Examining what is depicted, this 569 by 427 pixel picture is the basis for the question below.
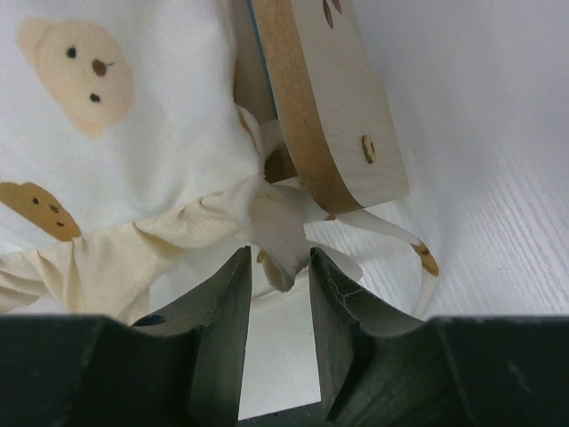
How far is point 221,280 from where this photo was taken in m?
0.104

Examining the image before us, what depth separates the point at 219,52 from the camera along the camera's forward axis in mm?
110

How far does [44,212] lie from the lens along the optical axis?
0.157 m

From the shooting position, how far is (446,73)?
21.1cm

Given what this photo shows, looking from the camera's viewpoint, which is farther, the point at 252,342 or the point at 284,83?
the point at 252,342

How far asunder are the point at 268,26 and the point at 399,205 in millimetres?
160

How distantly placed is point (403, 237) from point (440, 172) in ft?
0.155

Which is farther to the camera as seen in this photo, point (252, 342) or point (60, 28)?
point (252, 342)

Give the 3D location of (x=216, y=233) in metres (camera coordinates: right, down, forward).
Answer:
(-0.027, 0.008, 0.139)

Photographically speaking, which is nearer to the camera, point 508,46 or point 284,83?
point 284,83

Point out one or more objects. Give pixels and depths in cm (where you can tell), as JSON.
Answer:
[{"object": "tie", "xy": [428, 260]}, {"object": "footboard", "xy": [324, 116], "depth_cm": 10.2}]

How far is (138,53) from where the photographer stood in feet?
0.368

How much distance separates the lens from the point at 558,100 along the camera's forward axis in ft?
0.619

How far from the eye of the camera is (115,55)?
11.1 centimetres

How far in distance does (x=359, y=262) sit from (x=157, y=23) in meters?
0.190

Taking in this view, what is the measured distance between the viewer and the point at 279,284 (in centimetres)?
13.0

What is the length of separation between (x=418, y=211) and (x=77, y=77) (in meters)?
0.196

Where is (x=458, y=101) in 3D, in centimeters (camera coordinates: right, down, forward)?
(10.6, -6.9, 21.0)
